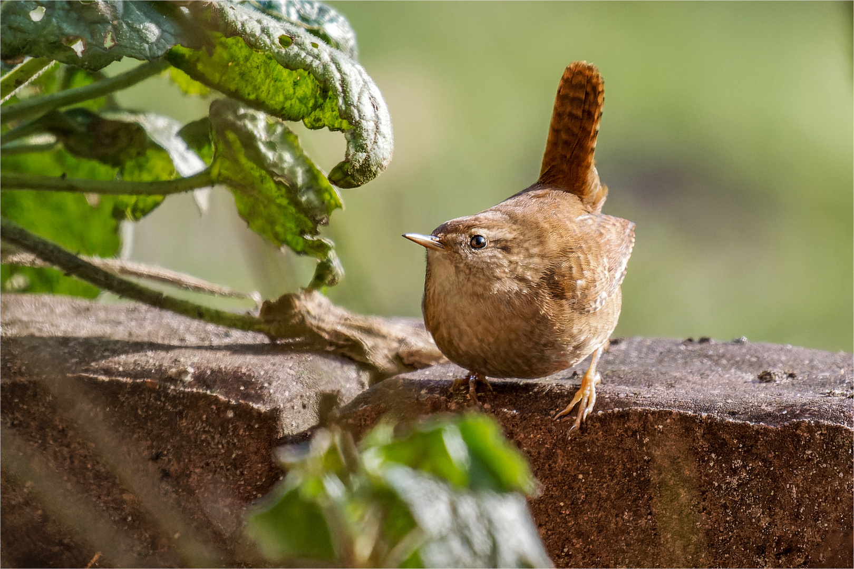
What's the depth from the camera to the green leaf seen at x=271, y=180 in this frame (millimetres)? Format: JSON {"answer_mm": 221}
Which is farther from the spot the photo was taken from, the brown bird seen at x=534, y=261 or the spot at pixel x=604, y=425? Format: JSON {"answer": "brown bird seen at x=534, y=261"}
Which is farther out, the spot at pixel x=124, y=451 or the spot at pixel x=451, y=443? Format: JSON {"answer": "spot at pixel x=124, y=451"}
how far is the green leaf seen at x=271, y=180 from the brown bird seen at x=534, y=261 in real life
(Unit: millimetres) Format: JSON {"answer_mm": 63}
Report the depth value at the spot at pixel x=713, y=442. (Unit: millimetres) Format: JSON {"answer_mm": 180}
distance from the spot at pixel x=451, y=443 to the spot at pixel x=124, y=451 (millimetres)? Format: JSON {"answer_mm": 116}
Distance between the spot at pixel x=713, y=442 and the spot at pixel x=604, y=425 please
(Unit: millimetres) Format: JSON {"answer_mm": 20}
